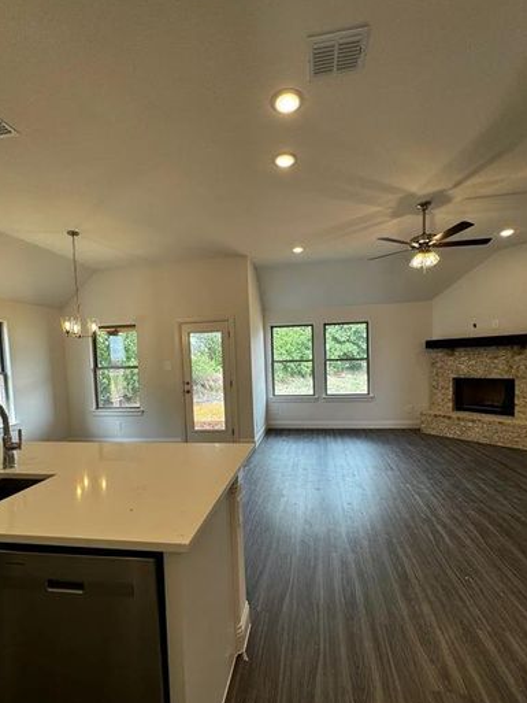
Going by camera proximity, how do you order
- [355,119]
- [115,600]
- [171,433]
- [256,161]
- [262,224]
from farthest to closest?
1. [171,433]
2. [262,224]
3. [256,161]
4. [355,119]
5. [115,600]

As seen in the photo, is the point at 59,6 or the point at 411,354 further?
the point at 411,354

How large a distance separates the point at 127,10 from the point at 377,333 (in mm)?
5931

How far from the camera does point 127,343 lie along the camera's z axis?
606 cm

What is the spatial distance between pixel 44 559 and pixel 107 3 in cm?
218

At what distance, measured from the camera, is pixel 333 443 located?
580 cm

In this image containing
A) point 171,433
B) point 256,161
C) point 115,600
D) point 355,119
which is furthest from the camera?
point 171,433

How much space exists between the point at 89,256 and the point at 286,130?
387 cm

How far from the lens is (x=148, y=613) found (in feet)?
3.32

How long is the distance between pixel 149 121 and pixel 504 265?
5.64 metres

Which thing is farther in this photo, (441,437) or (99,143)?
(441,437)

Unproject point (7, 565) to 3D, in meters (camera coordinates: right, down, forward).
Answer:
(-0.81, 0.68, 1.08)

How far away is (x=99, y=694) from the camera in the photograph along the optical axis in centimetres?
105

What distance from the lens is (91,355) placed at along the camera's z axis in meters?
6.16

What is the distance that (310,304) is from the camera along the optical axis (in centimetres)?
689

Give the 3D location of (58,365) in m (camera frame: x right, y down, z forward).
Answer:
(-3.48, 0.25, 6.06)

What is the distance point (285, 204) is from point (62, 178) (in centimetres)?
203

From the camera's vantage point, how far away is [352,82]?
2.13 metres

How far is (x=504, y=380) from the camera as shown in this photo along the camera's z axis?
582 cm

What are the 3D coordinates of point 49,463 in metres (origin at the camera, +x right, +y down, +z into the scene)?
(-1.12, 0.59, 1.84)

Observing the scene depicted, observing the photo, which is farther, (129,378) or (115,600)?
(129,378)

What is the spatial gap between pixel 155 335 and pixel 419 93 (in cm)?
464

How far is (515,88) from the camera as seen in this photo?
7.39ft
